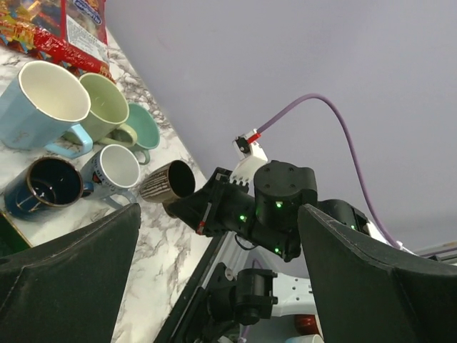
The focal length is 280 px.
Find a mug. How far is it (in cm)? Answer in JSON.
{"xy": [45, 103], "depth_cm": 35.2}
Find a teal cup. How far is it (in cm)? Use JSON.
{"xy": [140, 121], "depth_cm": 55.4}
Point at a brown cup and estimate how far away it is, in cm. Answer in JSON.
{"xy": [167, 187], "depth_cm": 44.6}
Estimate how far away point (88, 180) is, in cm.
39.1
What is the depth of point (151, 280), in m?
0.480
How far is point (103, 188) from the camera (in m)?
0.396
